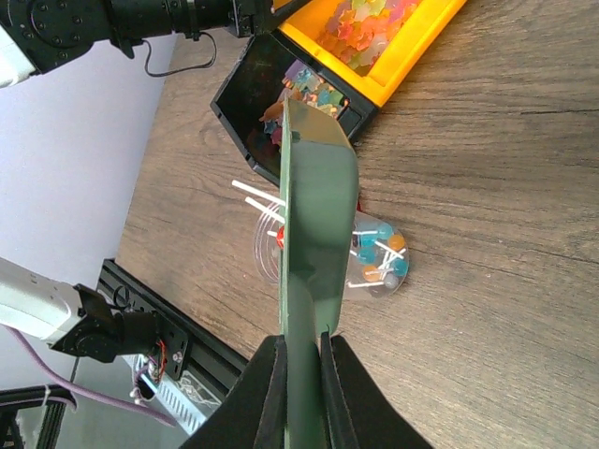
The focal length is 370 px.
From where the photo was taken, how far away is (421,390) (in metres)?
0.294

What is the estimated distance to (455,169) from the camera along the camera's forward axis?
31.0 cm

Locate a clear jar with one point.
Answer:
(379, 267)

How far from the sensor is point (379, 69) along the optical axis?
329 millimetres

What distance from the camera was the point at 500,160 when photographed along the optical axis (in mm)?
287

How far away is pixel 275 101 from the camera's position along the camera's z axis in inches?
18.93

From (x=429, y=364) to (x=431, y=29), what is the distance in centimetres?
28.1

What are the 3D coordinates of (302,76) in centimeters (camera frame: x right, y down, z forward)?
(0.6, -18.2, 44.7)

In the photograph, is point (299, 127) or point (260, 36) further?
point (260, 36)

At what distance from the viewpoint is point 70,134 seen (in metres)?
0.706

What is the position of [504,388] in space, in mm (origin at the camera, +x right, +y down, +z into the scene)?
(147, 117, 256)

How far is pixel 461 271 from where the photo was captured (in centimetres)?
29.1

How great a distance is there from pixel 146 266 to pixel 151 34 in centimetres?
42.7

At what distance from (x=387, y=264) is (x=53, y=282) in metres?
0.402

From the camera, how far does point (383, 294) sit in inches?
12.83

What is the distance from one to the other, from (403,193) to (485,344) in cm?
14.3

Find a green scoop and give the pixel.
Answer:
[318, 196]

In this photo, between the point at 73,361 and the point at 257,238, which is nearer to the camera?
the point at 257,238

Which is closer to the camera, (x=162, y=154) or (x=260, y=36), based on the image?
(x=260, y=36)
